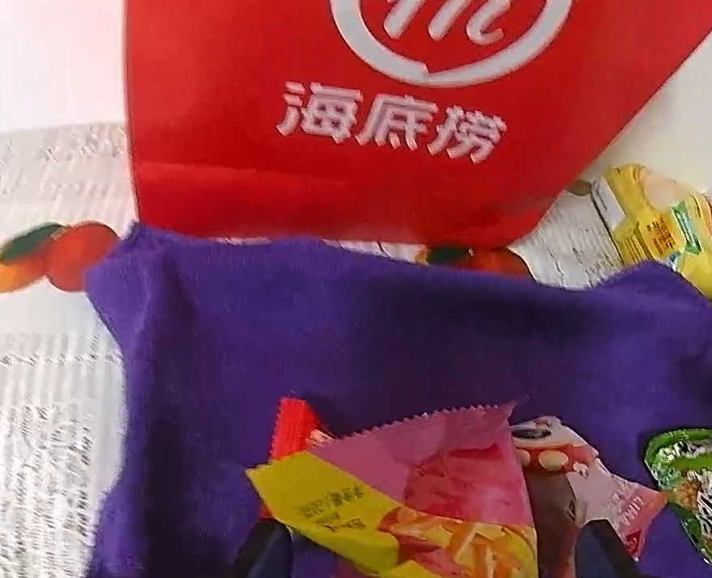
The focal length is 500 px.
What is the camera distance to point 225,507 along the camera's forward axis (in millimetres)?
173

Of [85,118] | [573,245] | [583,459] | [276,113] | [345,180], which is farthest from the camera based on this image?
[573,245]

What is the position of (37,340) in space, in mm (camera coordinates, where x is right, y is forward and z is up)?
(-152, 202, -15)

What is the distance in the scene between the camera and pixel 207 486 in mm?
174

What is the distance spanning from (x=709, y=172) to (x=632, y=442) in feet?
1.08

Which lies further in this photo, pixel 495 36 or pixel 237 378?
pixel 237 378

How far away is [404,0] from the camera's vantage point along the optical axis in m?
0.15

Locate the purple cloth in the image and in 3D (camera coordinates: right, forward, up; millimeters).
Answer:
[360, 337], at (2, 226, -22)

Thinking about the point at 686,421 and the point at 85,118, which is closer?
the point at 686,421

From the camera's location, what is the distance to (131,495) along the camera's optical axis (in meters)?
0.14

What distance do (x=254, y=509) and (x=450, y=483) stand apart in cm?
8.4

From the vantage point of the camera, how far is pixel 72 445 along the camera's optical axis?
0.582 feet

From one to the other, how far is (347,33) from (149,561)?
189 millimetres

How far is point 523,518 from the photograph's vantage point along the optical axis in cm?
12.6

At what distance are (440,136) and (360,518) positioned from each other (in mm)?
164

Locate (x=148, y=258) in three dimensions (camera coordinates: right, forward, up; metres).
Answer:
(-0.087, 0.199, 0.016)

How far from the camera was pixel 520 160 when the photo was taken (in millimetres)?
230

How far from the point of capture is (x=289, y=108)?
0.20 meters
